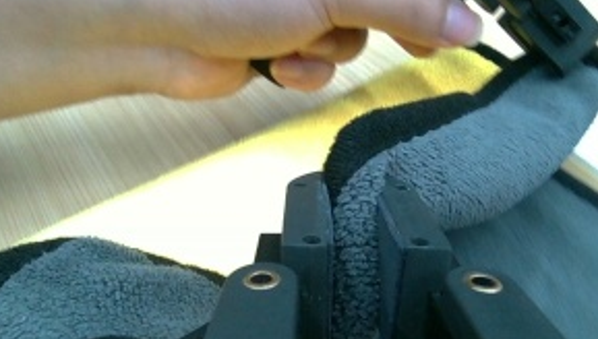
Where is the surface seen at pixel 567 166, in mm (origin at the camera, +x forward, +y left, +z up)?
(246, -150, 2)

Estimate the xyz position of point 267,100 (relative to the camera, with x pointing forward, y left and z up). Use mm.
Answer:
(270, 18, 41)

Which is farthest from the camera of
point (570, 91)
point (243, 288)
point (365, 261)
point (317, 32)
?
point (570, 91)

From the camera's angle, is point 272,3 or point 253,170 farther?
point 253,170

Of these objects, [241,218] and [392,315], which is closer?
[392,315]

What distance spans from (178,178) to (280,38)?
9.1 cm

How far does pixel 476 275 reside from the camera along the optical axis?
0.238 ft

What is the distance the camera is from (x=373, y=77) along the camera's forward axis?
294 millimetres

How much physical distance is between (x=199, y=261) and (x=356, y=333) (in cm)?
11.0

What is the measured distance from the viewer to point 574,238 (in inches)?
8.39

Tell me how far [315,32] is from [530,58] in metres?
0.116

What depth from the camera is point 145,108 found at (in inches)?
10.09

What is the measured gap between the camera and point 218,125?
9.91 inches

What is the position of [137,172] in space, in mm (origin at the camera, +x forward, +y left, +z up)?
(223, 79, -2)

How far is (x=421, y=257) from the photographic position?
7.7 cm

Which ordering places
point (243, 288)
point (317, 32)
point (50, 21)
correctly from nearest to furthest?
1. point (243, 288)
2. point (50, 21)
3. point (317, 32)

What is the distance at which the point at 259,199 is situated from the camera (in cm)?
21.4

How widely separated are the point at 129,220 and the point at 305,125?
10.6 cm

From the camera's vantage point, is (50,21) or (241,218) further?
(241,218)

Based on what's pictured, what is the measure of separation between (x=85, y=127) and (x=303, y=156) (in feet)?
0.381

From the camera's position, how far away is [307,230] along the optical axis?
8.3cm

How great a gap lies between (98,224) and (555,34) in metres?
0.218

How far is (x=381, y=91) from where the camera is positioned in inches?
10.84
